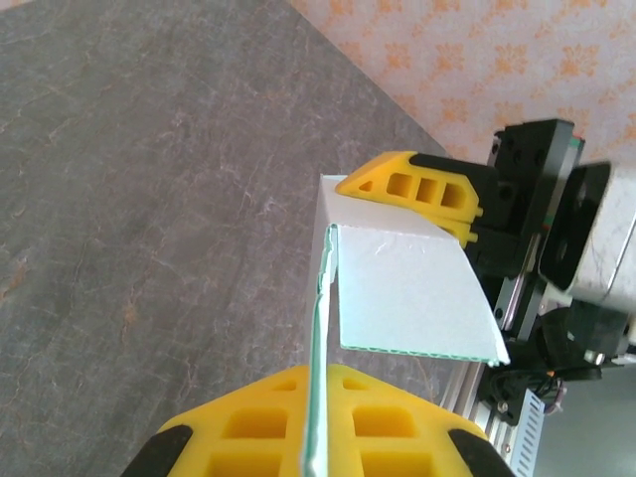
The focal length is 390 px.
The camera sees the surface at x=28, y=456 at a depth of 0.307 meters.
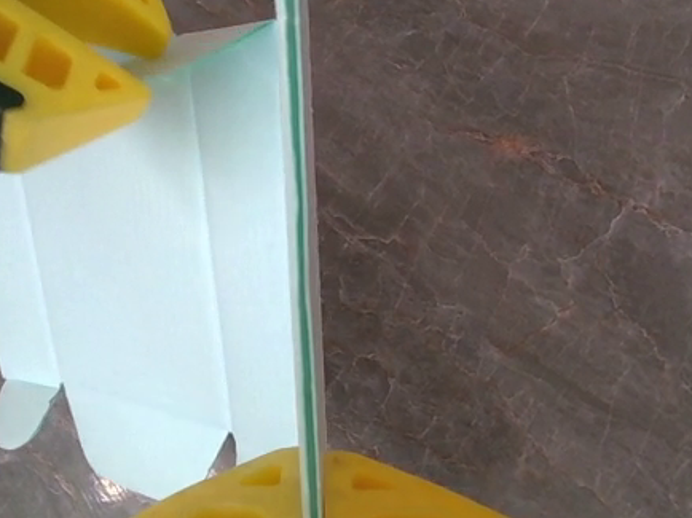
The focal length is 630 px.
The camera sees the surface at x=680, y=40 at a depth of 0.306 meters.
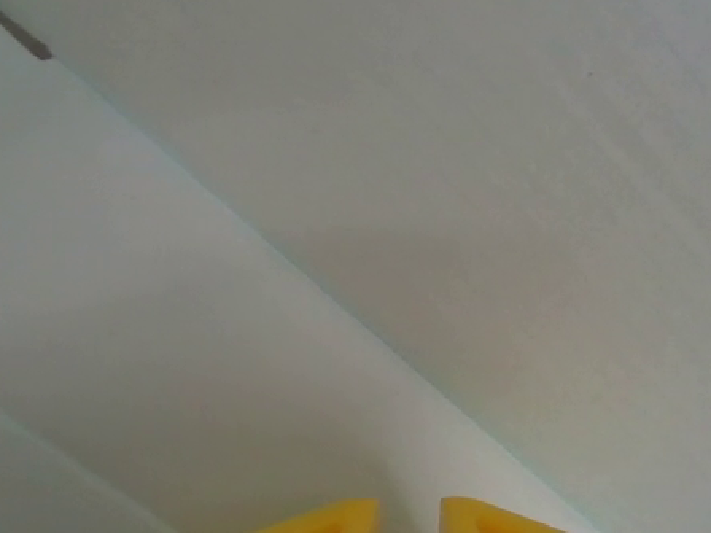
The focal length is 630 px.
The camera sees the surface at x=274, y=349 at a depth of 0.096 meters.
